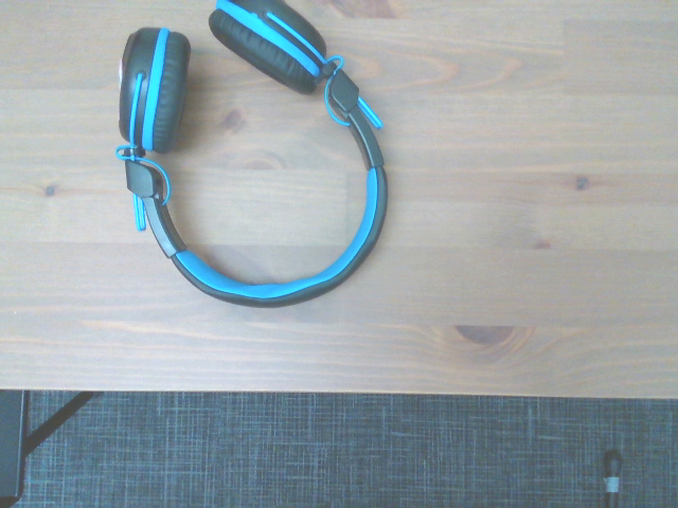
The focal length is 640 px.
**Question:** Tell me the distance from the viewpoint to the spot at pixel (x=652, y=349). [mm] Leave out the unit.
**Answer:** 379

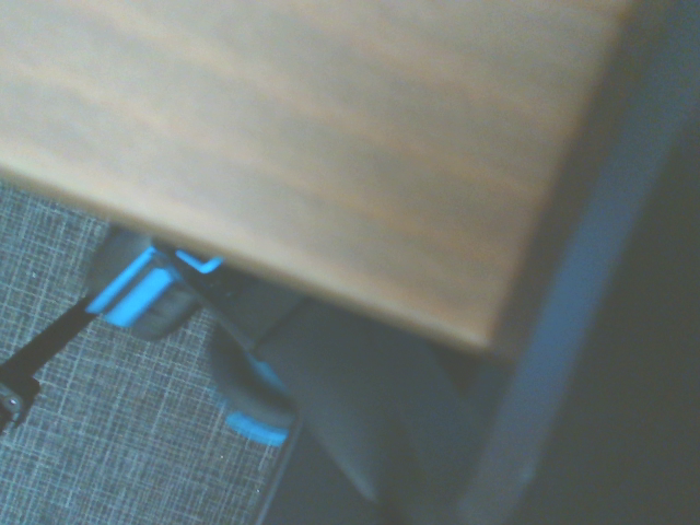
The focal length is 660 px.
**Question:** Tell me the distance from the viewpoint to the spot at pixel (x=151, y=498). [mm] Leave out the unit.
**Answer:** 763

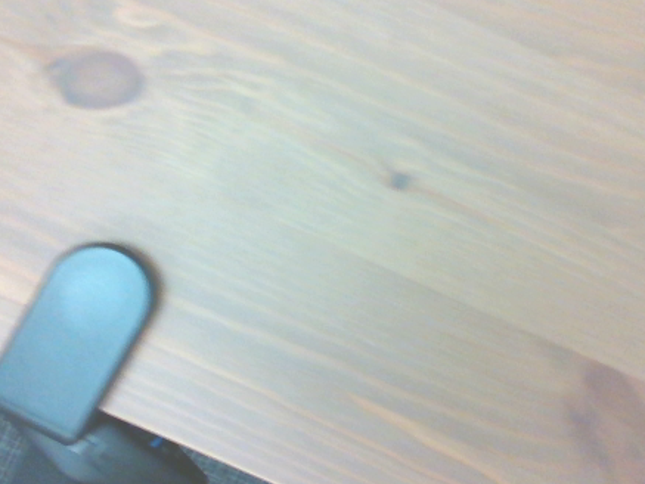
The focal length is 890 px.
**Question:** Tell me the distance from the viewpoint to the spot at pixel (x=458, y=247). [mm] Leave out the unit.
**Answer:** 311

